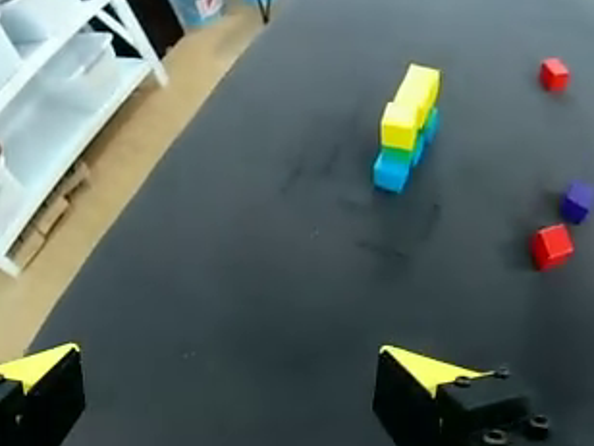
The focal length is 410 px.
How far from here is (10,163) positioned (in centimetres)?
145.8

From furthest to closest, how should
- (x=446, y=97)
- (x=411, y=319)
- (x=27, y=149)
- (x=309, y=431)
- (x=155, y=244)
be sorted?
(x=27, y=149), (x=446, y=97), (x=155, y=244), (x=411, y=319), (x=309, y=431)

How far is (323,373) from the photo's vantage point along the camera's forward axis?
1.137 ft

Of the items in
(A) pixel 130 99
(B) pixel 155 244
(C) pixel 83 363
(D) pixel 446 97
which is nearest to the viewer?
(C) pixel 83 363

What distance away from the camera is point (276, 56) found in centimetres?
58.3

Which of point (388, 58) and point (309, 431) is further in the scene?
point (388, 58)

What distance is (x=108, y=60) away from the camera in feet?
4.892

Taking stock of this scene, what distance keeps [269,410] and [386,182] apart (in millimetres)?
253

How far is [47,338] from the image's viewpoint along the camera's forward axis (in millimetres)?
403

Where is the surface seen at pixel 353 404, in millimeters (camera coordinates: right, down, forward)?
(54, 157, 328)

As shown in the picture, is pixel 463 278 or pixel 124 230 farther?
pixel 124 230

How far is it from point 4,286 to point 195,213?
1422 millimetres

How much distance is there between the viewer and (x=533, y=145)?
422mm

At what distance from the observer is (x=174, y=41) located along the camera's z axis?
6.292ft

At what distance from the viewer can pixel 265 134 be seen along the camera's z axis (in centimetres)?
50.4

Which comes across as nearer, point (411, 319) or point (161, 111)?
point (411, 319)

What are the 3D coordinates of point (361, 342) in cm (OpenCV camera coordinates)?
(6.1, 10.7, 35.5)

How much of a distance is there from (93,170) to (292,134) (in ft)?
4.569

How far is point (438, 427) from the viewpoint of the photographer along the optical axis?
76 millimetres

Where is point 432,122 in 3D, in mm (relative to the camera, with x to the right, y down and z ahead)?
(155, -109, 429)

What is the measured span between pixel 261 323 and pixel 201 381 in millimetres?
80

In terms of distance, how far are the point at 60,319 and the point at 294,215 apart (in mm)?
301
